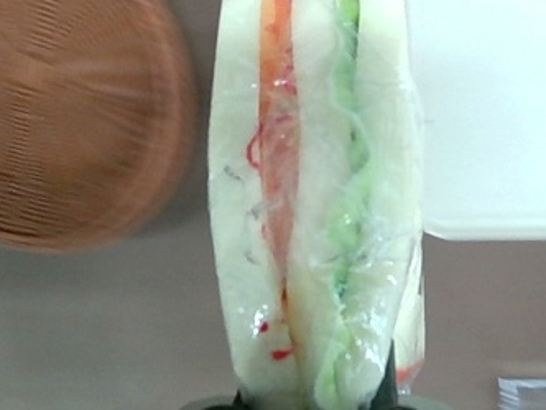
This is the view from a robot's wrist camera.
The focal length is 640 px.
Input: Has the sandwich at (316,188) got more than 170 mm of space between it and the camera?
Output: No.
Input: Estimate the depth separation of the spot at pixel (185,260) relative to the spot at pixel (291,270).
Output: About 494 mm.
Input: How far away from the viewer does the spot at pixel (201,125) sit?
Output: About 557 mm.
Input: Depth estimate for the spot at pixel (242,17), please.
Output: About 134 mm.
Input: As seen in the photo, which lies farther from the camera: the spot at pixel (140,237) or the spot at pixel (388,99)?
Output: The spot at pixel (140,237).
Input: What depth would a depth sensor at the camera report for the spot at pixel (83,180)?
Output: About 588 mm.
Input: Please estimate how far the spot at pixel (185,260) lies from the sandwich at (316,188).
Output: About 507 mm.
